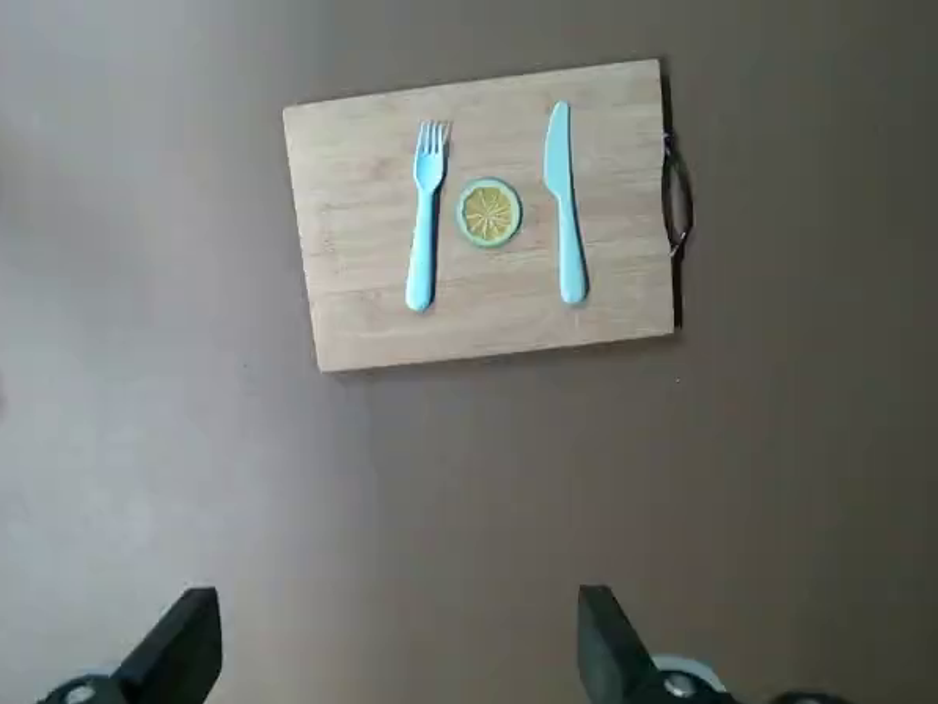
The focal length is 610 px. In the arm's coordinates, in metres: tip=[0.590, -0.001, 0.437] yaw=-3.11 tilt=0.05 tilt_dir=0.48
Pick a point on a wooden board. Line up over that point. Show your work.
Wooden board: pixel (500, 305)
Spot straight below the gripper: (451, 373)
Error right in the picture ≈ 0.046 m
Error up in the picture ≈ 0.066 m
Picture right, in the arm's axes = (cos(yaw), sin(yaw)) = (cos(-3.11), sin(-3.11)) = (-1.000, -0.032)
Picture up, in the arm's axes = (-sin(yaw), cos(yaw)) = (0.032, -1.000)
Move = error right · picture right + error up · picture up = 0.046 · (-1.000, -0.032) + 0.066 · (0.032, -1.000) = (-0.044, -0.067) m
New position = tip + move = (0.590, -0.001) + (-0.044, -0.067) = (0.546, -0.068) m
Distance to move = √((-0.044)² + (-0.067)²) = 0.080 m
Lined up already (within 0.02 m)? 0.080 ≥ 0.02, so no
